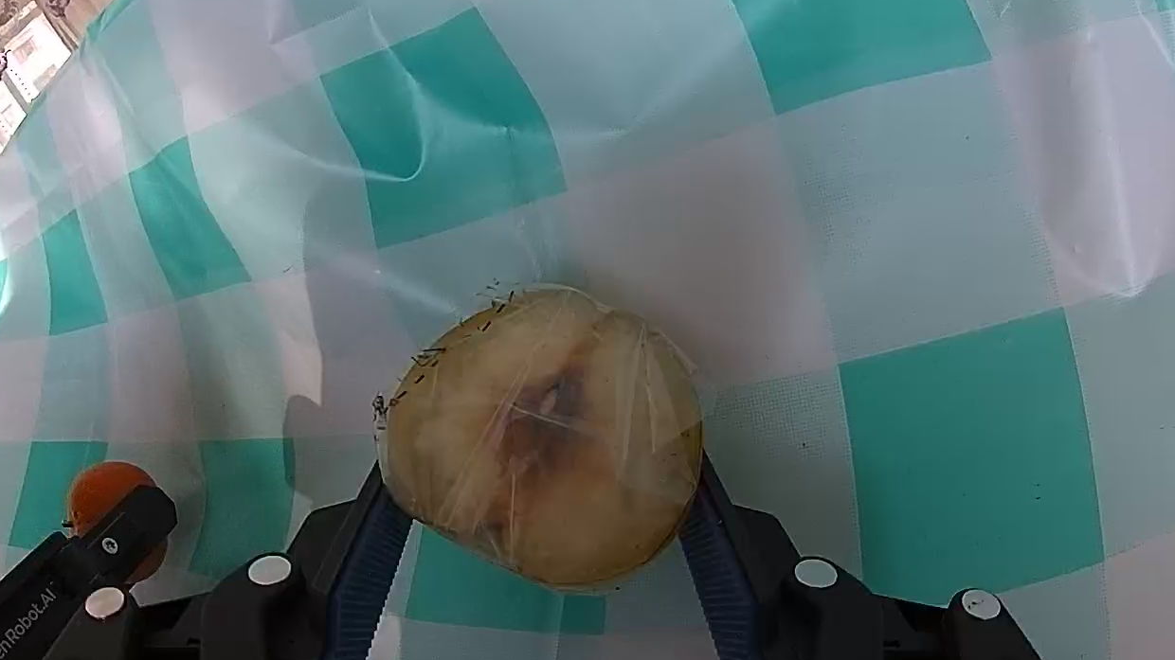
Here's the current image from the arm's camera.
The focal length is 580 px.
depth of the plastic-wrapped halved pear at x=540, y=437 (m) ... 0.104
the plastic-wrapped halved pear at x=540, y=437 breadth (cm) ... 6.1
